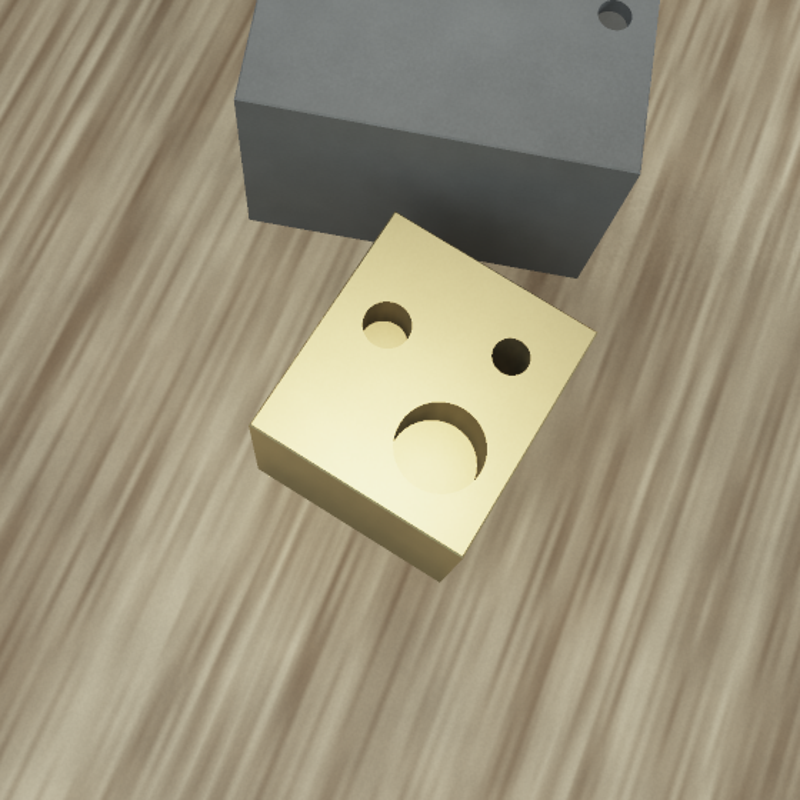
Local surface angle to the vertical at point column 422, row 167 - 0 deg
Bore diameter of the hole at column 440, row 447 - 1 in
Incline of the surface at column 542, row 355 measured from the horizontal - 0 deg
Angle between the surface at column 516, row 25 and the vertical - 90 deg
